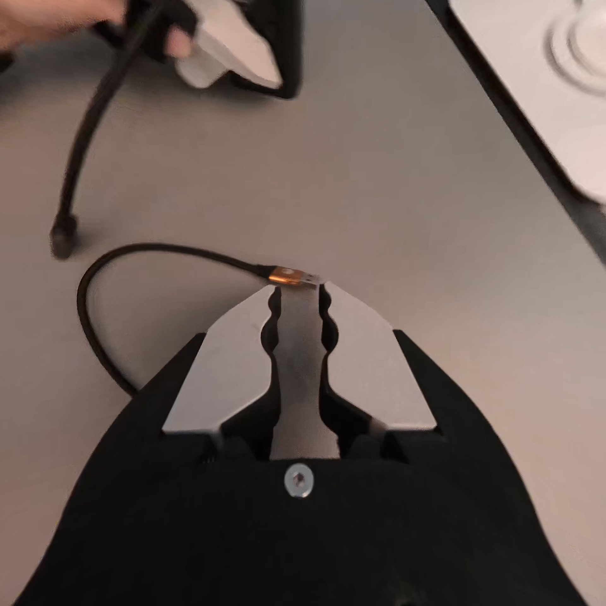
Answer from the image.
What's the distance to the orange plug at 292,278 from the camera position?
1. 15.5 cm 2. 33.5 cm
1
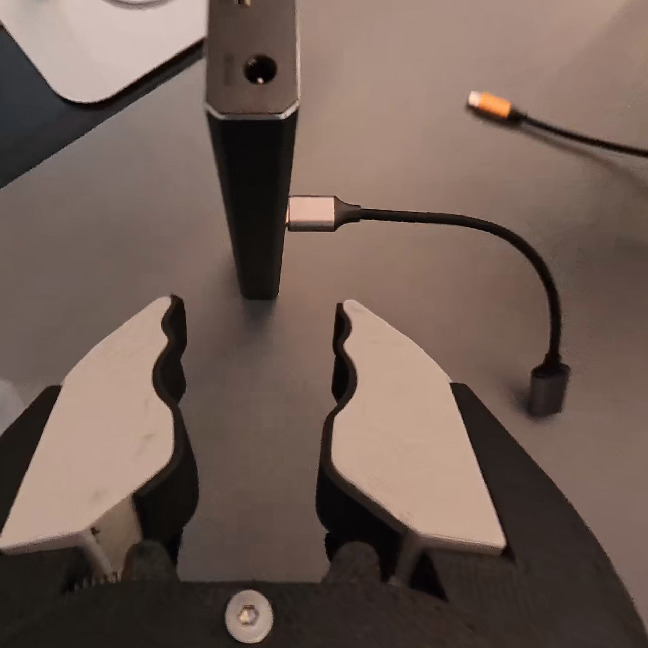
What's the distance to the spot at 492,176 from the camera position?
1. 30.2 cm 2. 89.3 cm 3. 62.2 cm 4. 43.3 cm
1
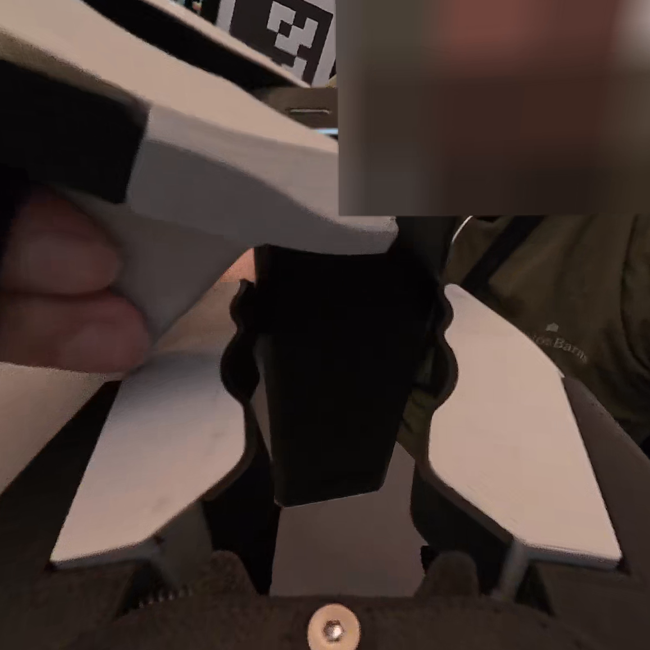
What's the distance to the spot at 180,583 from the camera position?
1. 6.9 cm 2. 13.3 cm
1
